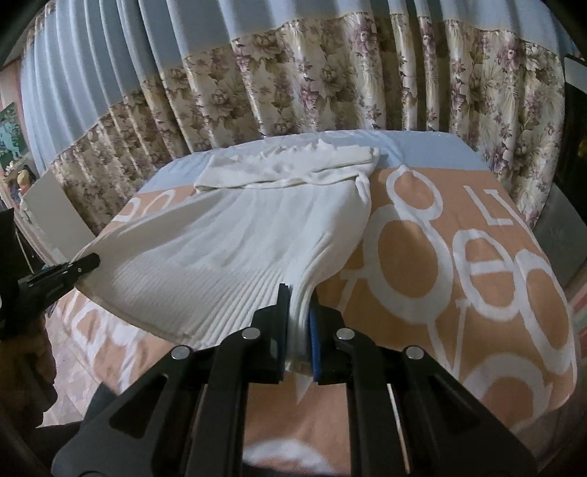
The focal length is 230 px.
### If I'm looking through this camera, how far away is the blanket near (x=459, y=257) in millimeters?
234 mm.

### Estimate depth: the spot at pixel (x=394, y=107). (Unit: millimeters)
662 mm.

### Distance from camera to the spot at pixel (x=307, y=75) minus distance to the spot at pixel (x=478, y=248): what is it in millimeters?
373 mm.

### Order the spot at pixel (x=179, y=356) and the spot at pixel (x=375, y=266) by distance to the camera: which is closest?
The spot at pixel (x=179, y=356).

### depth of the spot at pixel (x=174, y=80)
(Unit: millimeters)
704 mm.

